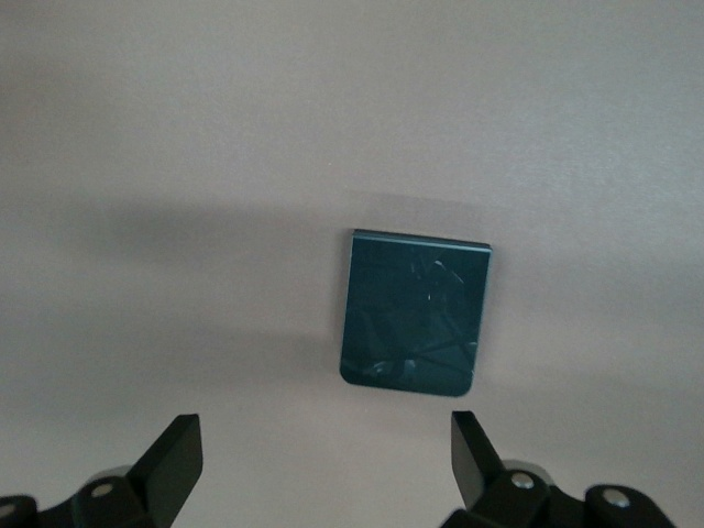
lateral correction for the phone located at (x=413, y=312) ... right
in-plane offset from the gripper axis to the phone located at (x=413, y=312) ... right by 4 centimeters, up by 3 centimeters
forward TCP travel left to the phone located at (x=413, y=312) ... 6 centimeters
